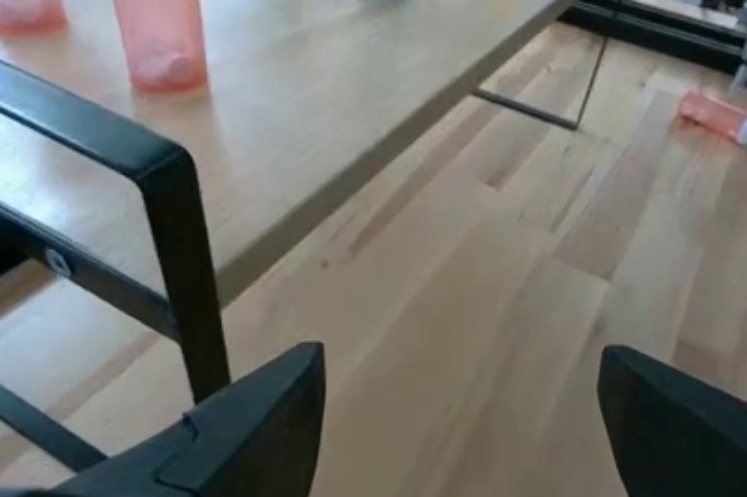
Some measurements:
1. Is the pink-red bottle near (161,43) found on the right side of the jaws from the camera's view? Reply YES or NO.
NO
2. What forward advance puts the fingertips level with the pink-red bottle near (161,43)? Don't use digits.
Nine centimetres
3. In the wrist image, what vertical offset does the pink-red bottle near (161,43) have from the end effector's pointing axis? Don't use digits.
Six centimetres up
